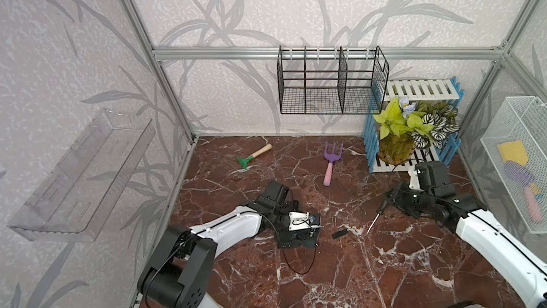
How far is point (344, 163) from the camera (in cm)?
113.8
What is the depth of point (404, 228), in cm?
95.8
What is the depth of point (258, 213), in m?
0.646
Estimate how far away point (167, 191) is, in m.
1.106
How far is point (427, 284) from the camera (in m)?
0.843
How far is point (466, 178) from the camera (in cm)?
109.4
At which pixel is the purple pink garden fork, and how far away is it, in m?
(332, 157), 1.155 m
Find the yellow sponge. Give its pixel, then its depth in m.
(516, 153), 0.860 m
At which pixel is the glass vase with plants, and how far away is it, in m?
(406, 128), 0.922 m
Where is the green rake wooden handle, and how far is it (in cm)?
(243, 162), 113.3 cm
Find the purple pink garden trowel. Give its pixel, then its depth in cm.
(514, 169), 89.4 cm
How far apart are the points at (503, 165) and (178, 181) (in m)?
1.155
